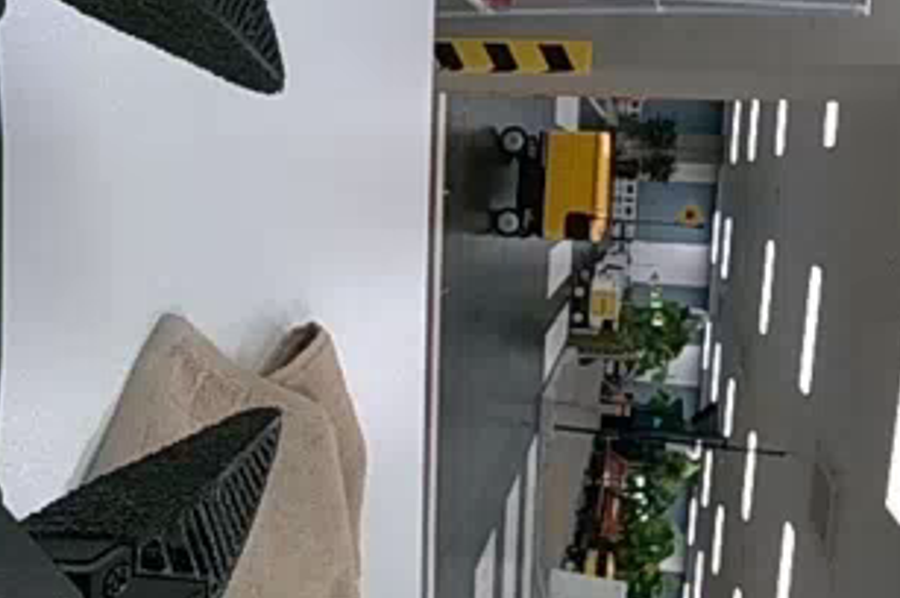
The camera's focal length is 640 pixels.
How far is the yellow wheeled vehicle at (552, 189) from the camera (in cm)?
419.6
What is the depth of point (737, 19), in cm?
197.5
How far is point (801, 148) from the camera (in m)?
7.207
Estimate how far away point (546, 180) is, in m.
4.238
